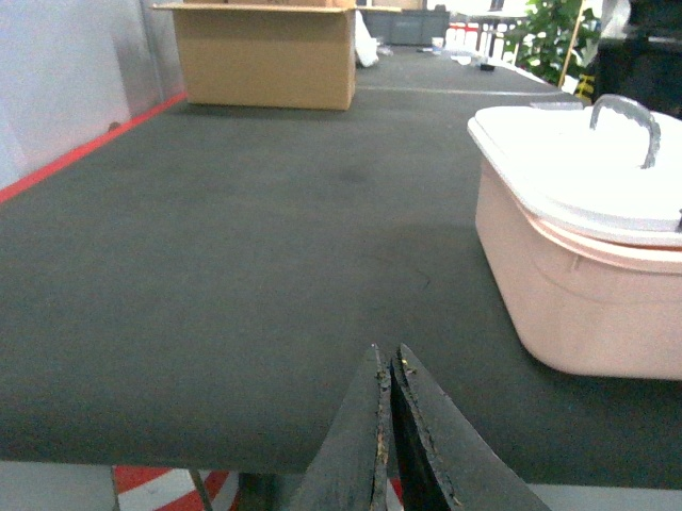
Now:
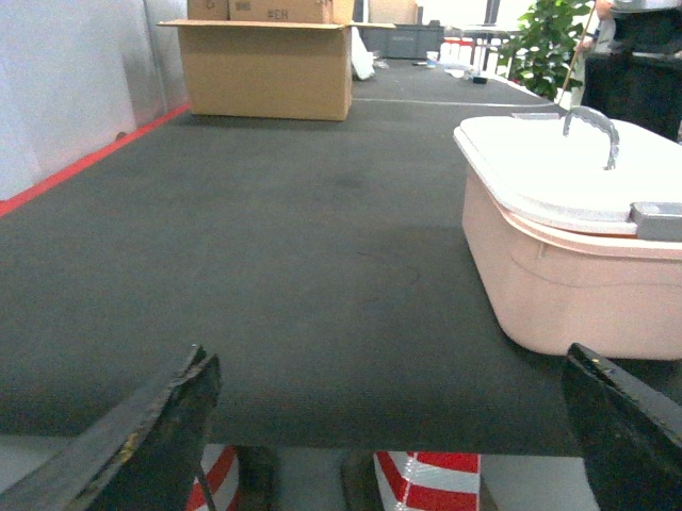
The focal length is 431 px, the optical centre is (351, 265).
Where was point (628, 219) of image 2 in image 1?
[676, 229]
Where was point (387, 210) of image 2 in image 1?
[393, 207]
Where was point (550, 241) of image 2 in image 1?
[585, 253]
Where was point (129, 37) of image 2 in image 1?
[122, 22]
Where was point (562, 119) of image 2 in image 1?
[587, 110]
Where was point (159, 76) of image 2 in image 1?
[154, 63]
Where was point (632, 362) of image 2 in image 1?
[668, 382]
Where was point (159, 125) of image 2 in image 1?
[154, 114]
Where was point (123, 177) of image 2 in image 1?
[114, 171]
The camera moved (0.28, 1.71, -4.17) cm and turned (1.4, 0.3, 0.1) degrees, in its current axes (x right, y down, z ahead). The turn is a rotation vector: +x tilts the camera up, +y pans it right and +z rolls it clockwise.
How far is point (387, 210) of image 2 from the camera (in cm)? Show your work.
In image 1: (393, 207)
Lens distortion: small
Corrected for the turn = (393, 207) rotated by (-1.4, -0.3, -0.1) degrees = (391, 218)
Parallax in y = 218 - 210 = 8 px, too small to triangulate
Depth by eye ≈ 70.9 cm
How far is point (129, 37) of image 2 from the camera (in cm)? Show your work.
In image 1: (122, 22)
Lens distortion: small
Corrected for the turn = (122, 22) rotated by (-1.4, -0.3, -0.1) degrees = (122, 35)
Parallax in x = 122 - 129 = -7 px, too small to triangulate
Depth by eye ≈ 109.2 cm
